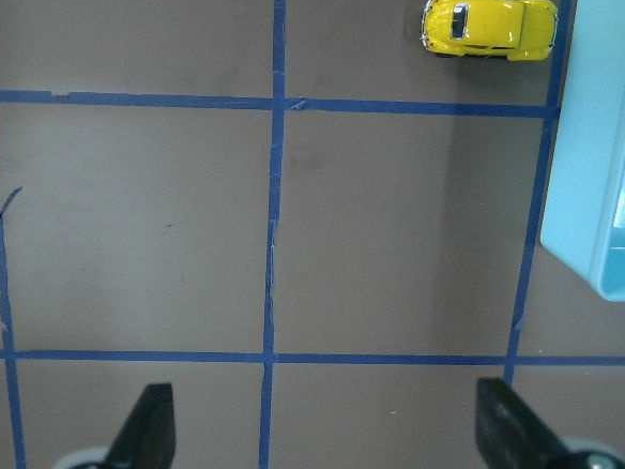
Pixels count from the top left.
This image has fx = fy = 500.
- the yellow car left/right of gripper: right
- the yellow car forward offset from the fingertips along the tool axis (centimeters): 25.1
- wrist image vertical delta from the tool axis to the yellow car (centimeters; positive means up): +17.8
